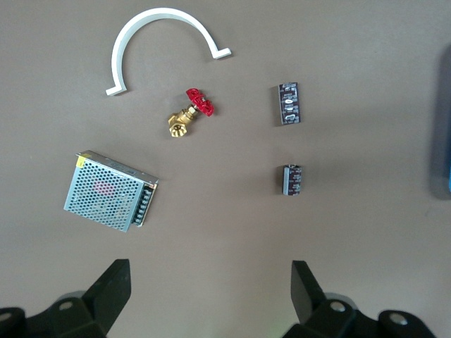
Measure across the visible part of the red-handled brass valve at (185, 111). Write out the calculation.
Physical size ≈ 6.7 cm
Endpoints: (169, 124), (204, 98)
Apparent size = sqrt((204 - 169)^2 + (124 - 98)^2) = 44 px
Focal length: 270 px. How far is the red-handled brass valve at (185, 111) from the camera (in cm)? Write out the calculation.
Depth = focal length * physical size / apparent size = 270 * 6.7 / 44 = 41.1 cm
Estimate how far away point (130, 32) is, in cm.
40.7
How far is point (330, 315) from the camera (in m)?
0.099
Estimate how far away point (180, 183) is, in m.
0.477
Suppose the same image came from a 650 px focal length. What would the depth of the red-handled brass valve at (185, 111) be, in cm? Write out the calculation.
Depth = focal length * physical size / apparent size = 650 * 6.7 / 44 = 99.0 cm
